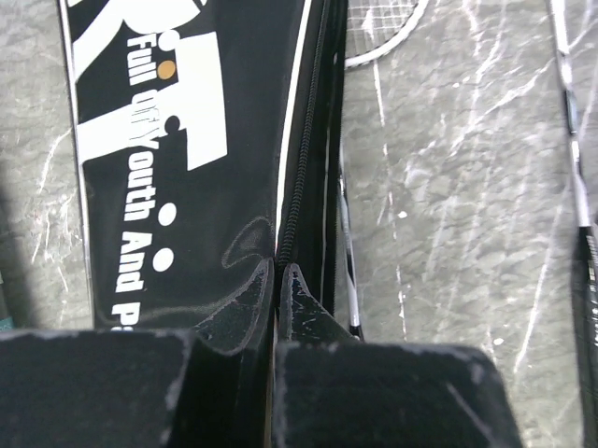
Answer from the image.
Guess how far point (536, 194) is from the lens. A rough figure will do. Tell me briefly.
The camera is 321 millimeters from point (536, 194).
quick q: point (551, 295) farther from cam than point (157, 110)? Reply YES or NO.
YES
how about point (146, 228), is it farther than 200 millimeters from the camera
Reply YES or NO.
YES
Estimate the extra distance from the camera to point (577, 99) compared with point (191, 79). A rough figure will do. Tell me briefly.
62 millimeters behind.
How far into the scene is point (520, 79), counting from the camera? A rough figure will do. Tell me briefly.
I'd estimate 318 millimeters.
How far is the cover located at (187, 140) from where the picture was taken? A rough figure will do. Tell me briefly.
Depth: 259 millimeters.
